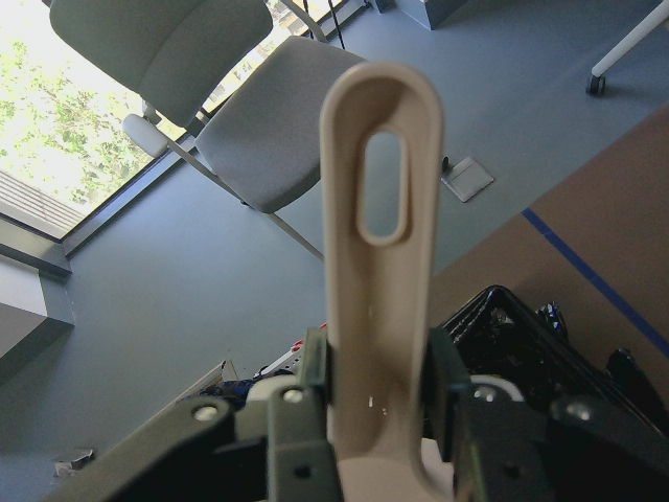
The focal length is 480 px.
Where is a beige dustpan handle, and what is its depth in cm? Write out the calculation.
Position in the image: (377, 276)
Edge pixels: (327, 282), (428, 282)
Apparent size = 428 - 327 = 101 px
Actual size ≈ 2.8 cm
Distance = focal length × actual size / apparent size = 480 × 2.8 / 101 = 13.3 cm
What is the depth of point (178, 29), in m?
1.241
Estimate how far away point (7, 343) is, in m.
2.021
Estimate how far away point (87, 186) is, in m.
2.268
